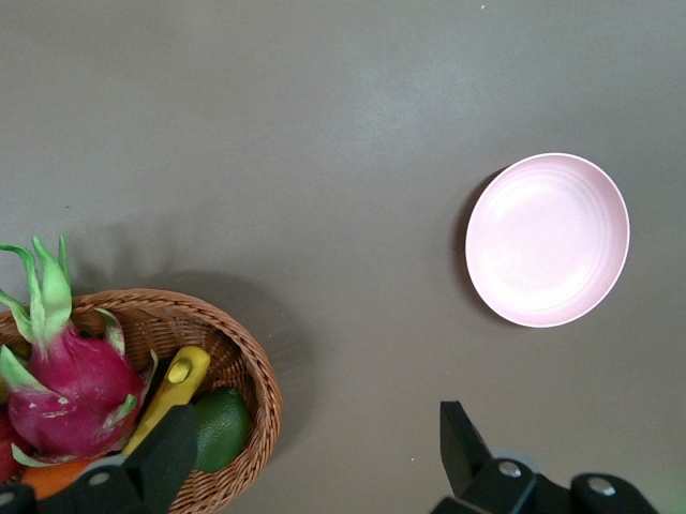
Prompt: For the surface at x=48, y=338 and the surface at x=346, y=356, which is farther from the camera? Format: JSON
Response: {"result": "surface at x=346, y=356"}

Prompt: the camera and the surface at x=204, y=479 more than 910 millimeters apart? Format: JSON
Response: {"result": false}

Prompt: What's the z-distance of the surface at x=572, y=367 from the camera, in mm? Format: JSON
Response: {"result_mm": 514}

